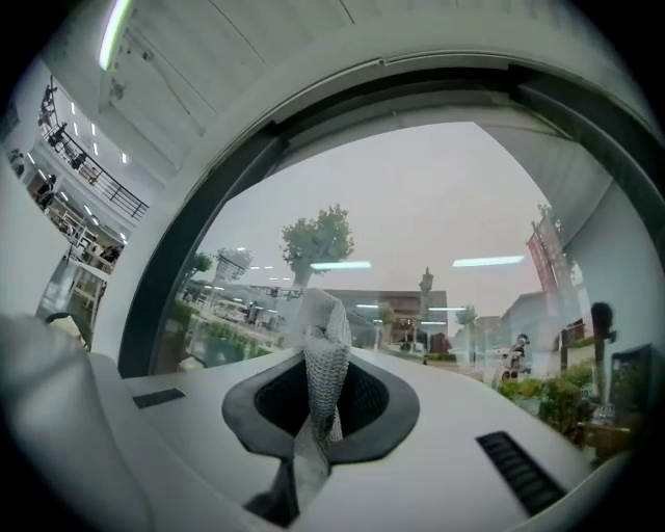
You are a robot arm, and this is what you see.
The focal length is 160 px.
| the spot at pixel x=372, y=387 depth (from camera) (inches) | 3.3 |
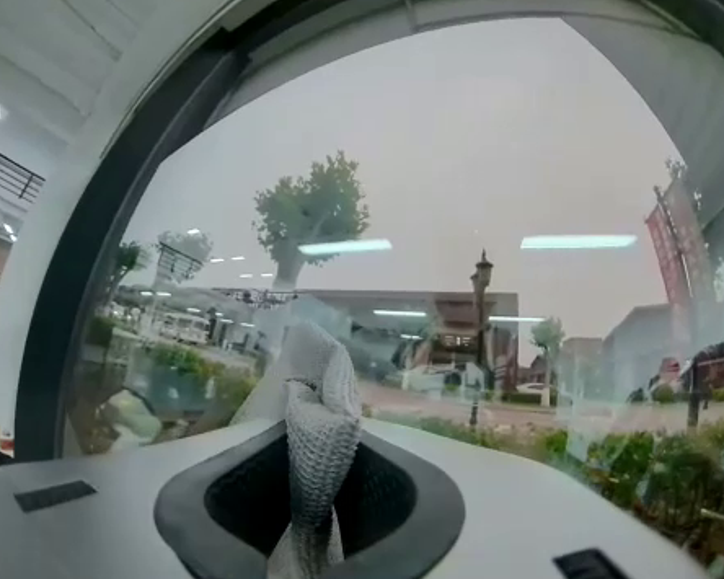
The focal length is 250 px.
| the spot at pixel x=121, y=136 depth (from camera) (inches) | 18.1 |
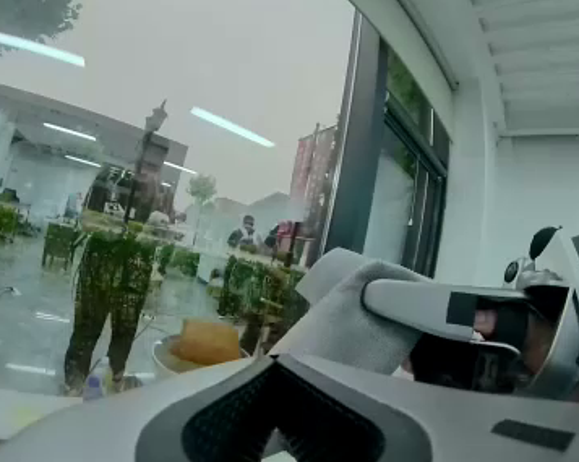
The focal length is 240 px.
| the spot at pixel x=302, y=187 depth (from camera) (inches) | 36.9 |
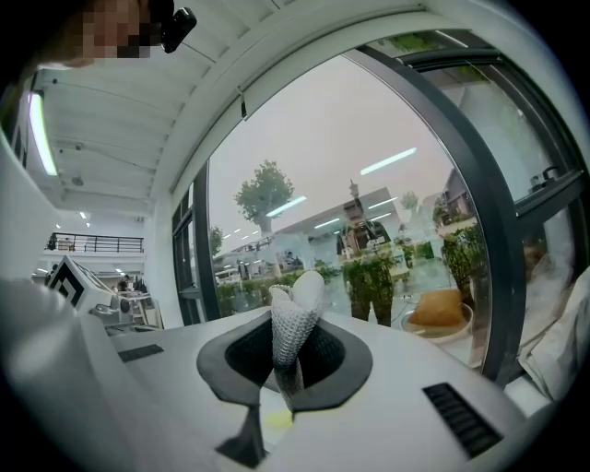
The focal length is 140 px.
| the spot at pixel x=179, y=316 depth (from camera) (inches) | 52.3 |
